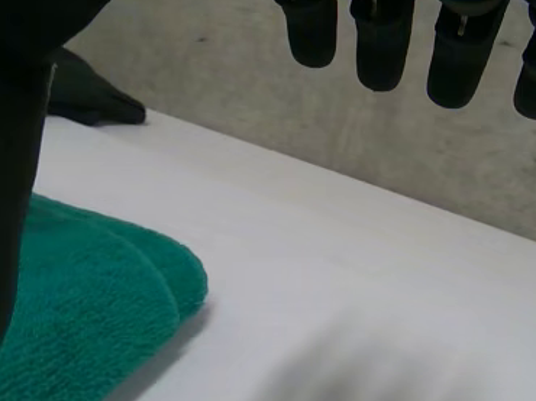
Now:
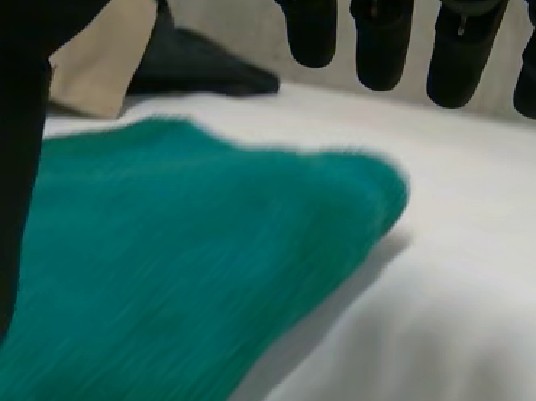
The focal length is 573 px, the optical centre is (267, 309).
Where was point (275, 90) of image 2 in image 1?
[140, 122]
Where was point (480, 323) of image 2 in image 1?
out of view
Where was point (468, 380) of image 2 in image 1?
out of view
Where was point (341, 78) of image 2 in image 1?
[214, 117]
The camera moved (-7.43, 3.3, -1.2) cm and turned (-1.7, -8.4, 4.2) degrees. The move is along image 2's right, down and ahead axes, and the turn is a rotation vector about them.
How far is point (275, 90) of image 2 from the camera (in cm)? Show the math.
Match in image 1: (140, 122)
Lens distortion: small
Corrected for the turn = (140, 122) rotated by (1.7, 8.4, -4.2) degrees = (211, 114)
Disparity in x = 211 − 275 = -64 px
Pixels from centre = 211 − 267 = -56 px
Depth = (focal length × move right − pixels from centre × move ahead) / disparity = (573 × (-7.43) − (-56) × (-1.2)) / (-64) = (-4257.39 − 67.2) / (-64) = -4324.59 / (-64) = 67.6 cm
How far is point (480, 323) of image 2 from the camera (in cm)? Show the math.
Match in image 1: out of view, so can't triangulate
Estimated depth ≈ 24.8 cm
